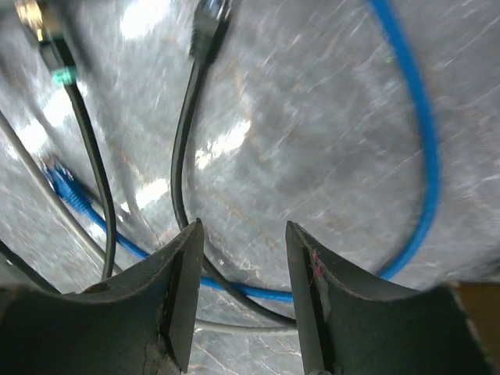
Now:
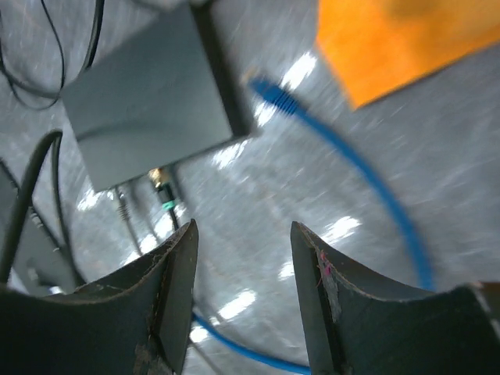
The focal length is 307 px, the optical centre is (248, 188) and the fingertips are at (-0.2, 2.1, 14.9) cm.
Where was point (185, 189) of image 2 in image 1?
[94, 49]
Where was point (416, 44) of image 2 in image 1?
out of view
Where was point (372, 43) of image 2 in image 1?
out of view
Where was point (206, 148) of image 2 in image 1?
out of view
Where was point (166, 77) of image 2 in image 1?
out of view
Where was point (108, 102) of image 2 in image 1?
out of view
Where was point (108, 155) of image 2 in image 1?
out of view
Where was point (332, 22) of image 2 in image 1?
out of view
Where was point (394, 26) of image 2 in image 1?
out of view
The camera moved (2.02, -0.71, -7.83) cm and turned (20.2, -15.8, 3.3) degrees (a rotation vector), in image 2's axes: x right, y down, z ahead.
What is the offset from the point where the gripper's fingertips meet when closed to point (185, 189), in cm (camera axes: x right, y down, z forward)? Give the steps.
Match in image 1: (94, 49)
Lens distortion: small, but the point shifts too little to triangulate reliably
Depth ≈ 26.6 cm
Right of the camera = (x - centre x) × depth / focal length = (185 - 248) × 26.6 / 307 = -5.5 cm
Down from the camera = (y - centre y) × depth / focal length = (189 - 188) × 26.6 / 307 = 0.1 cm
Offset = (right, down, depth) - fingertips = (-5.5, 0.1, 26.6) - (-0.2, 2.1, 14.9) = (-5.3, -2.0, 11.7) cm
Is that point where the fingertips would close? no
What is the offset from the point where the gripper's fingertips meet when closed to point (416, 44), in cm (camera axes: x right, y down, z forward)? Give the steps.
Match in image 1: out of view, so can't triangulate
Depth ≈ 16.2 cm
Right of the camera ≈ 9.0 cm
Down from the camera ≈ -7.7 cm
Offset = (right, down, depth) - fingertips = (9.0, -7.7, 16.2) - (-0.2, 2.1, 14.9) = (9.2, -9.8, 1.3) cm
Is that point where the fingertips would close? no
